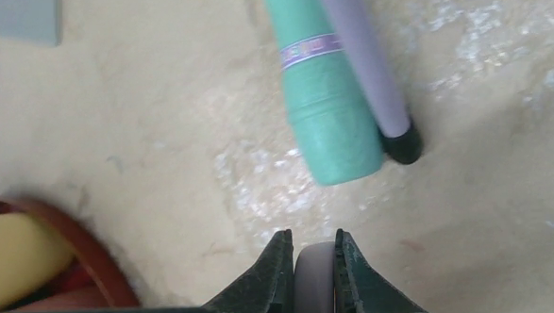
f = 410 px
The spot at (x=21, y=156) vs the spot at (x=380, y=107): is the first one nearer the camera? Answer yes or no. -> No.
Relative to the camera, is the spot at (x=327, y=36) farther off than the spot at (x=15, y=97)? Answer yes or no. -> No.
depth of the spot at (x=138, y=242)
Tell me briefly. -> About 354 mm.
